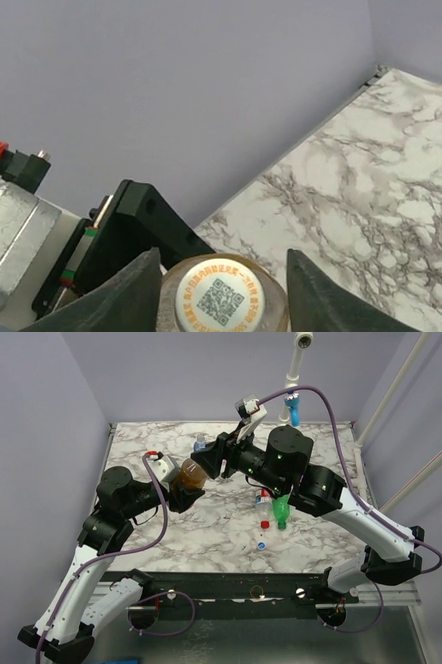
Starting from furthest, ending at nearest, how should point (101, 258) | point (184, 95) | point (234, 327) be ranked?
point (184, 95), point (101, 258), point (234, 327)

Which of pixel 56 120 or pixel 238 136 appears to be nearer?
pixel 56 120

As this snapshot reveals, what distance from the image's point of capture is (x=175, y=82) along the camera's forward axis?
68.3cm

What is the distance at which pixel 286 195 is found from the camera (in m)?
0.773

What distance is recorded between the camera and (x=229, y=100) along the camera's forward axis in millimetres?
757

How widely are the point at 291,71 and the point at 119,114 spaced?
333mm

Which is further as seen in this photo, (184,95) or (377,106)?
(377,106)

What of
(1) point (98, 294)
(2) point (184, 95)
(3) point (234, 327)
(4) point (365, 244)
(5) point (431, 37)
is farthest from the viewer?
(5) point (431, 37)

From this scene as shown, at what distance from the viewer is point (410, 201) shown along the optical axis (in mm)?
675

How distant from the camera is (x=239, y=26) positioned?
707mm

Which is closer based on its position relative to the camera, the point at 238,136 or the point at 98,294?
the point at 98,294

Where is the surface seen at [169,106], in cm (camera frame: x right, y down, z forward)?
(-8.0, -9.3, 69.6)

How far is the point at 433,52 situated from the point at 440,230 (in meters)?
0.354

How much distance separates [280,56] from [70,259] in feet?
2.132

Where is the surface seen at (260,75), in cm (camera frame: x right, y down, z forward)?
(6.9, -15.7, 77.2)

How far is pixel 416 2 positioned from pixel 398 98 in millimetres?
169

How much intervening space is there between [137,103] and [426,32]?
52.7 cm

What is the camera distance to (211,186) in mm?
820

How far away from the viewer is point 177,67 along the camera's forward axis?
0.675m

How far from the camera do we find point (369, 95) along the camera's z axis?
2.853ft

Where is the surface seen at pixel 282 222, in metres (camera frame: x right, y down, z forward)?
(0.106, 0.097, 0.737)

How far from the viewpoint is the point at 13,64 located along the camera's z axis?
21.54 inches

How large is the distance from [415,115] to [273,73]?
0.270 m
